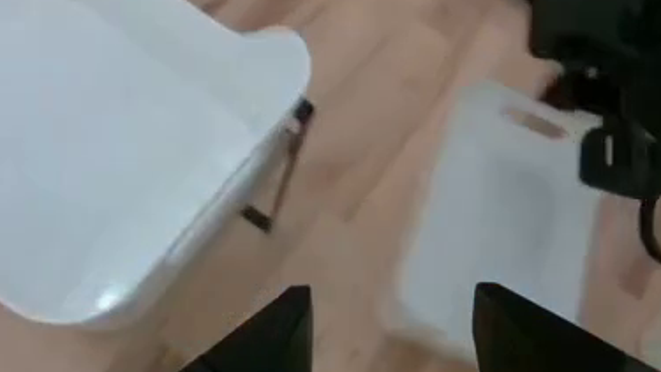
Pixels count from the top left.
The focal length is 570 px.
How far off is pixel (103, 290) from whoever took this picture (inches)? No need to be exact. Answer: Around 7 in
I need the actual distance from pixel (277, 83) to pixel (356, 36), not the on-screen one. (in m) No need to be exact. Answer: Around 0.33 m
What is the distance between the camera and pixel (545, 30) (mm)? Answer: Around 318 mm
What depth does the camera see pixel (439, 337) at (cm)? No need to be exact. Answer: Around 43 cm
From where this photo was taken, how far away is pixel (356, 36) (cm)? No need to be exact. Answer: Around 53 cm
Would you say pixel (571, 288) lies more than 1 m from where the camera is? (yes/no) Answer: No
